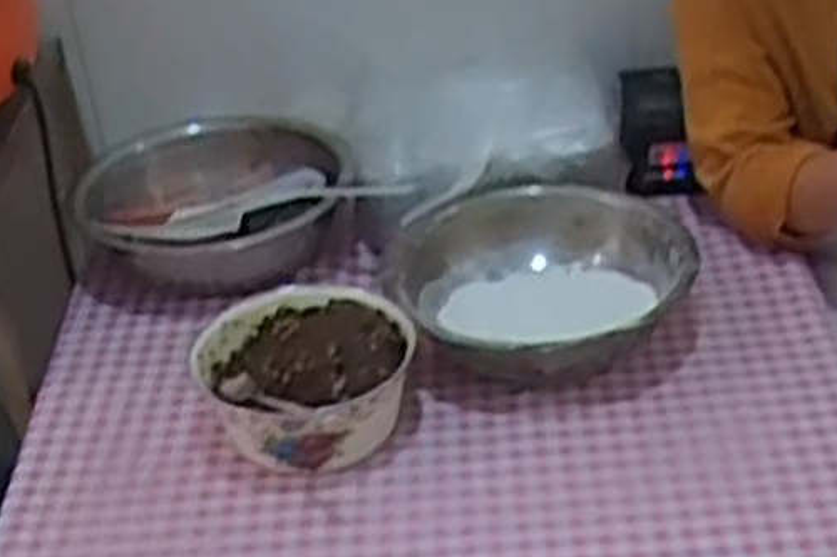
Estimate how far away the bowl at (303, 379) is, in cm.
105.5
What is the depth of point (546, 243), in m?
1.109
